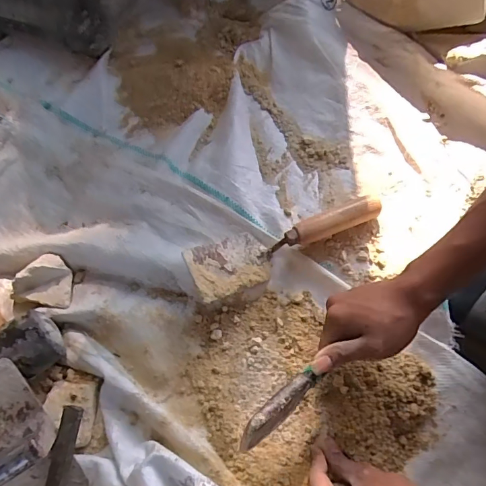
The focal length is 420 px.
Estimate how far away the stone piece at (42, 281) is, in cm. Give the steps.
Endpoints: (12, 281), (73, 281)
True size ~ 7.6 cm
Size in pixels = 73 - 12 = 61 px
Depth = focal length * true size / size in pixels = 420 * 7.6 / 61 = 52.3 cm
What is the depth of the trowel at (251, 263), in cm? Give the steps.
Endpoints: (187, 268), (381, 210)
True size ~ 25.9 cm
Size in pixels = sqrt((381 - 187)**2 + (268 - 210)**2) = 202 px
Depth = focal length * true size / size in pixels = 420 * 25.9 / 202 = 53.9 cm
